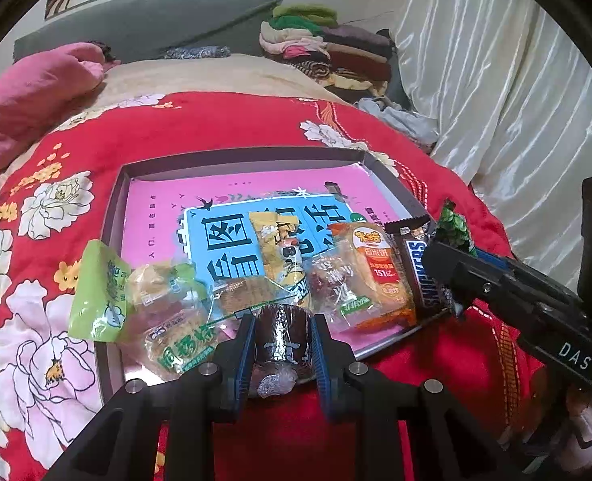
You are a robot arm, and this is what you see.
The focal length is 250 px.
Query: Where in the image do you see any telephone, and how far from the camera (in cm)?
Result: No telephone in this image
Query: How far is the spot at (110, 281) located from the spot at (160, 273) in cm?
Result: About 3.6 cm
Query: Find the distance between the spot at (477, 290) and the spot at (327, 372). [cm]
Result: About 8.1 cm
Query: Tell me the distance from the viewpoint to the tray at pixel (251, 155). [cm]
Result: About 26.2 cm
